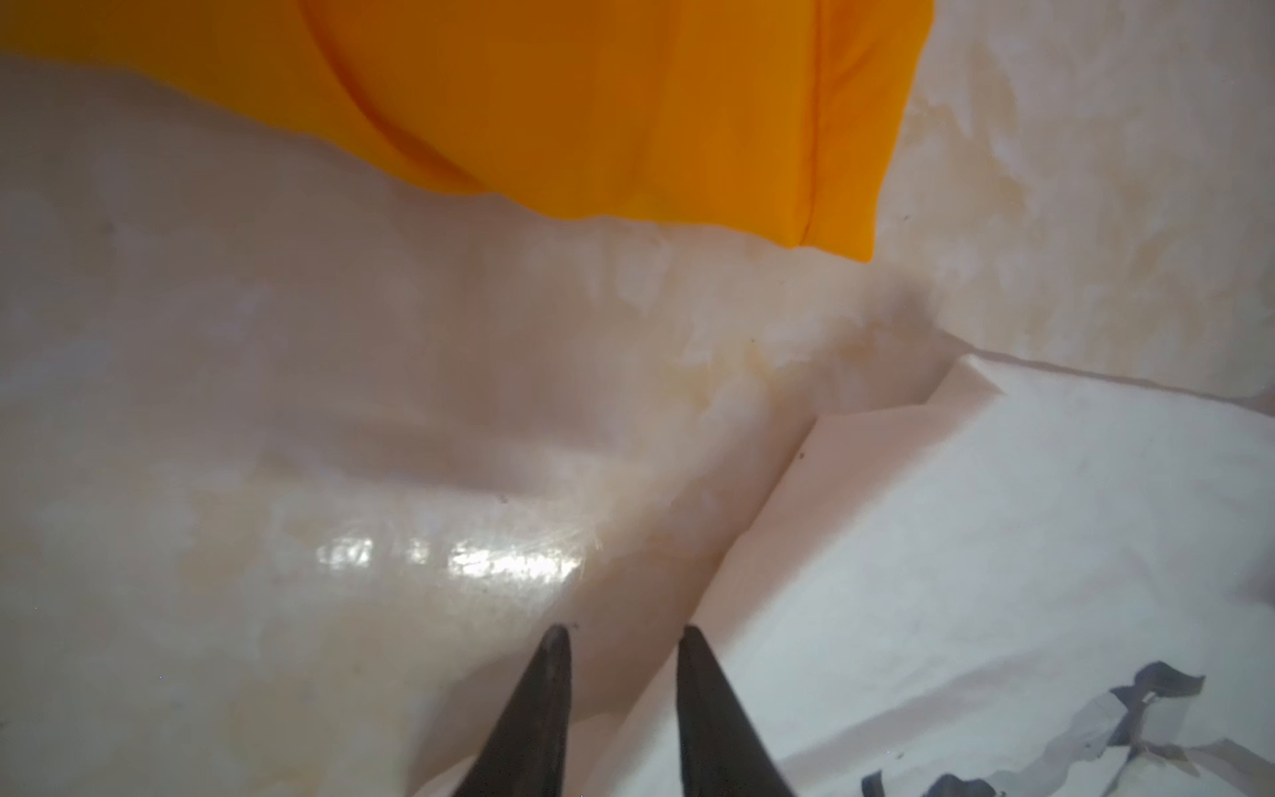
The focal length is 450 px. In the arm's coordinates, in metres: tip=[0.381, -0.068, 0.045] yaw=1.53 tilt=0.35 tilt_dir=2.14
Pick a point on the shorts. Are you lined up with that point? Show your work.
Shorts: at (586, 103)
Where the gripper would land: (583, 548)
Error right in the picture ≈ -0.005 m
Error up in the picture ≈ 0.097 m
Picture right, in the arm's axes = (cos(yaw), sin(yaw)) = (cos(1.53), sin(1.53)) = (0.041, 0.999)
Picture up, in the arm's axes = (-sin(yaw), cos(yaw)) = (-0.999, 0.041)
Move = error right × picture right + error up × picture up = -0.005 × (0.041, 0.999) + 0.097 × (-0.999, 0.041) = (-0.097, -0.001) m
Target = tip + move = (0.381, -0.068) + (-0.097, -0.001) = (0.284, -0.069) m
Distance to move = √((-0.097)² + (-0.001)²) = 0.097 m
Lined up (within 0.02 m)? 0.097 ≥ 0.02, so no
